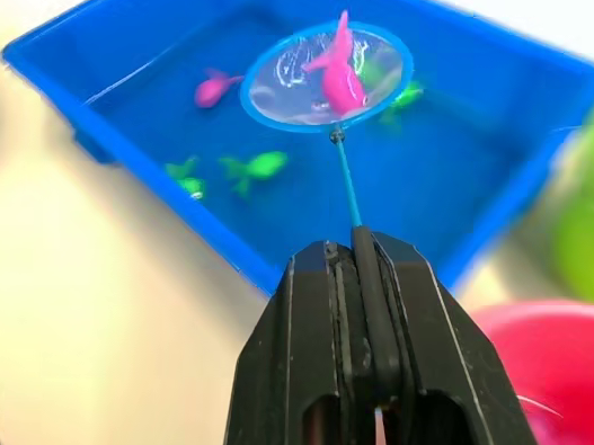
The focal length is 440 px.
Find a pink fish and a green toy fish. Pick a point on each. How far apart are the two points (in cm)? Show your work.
Pink fish: at (210, 91), depth ≈ 29.8 cm
Green toy fish: at (265, 165), depth ≈ 25.6 cm
Gap in the image plane ≈ 7.0 cm
Depth gap = 29.8 - 25.6 = 4.2 cm
Total distance = √(gap in the image plane² + depth gap²) = √(7.0² + 4.2²) = 8.2 cm
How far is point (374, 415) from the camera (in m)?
0.060
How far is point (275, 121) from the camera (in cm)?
19.4
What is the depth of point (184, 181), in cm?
27.0
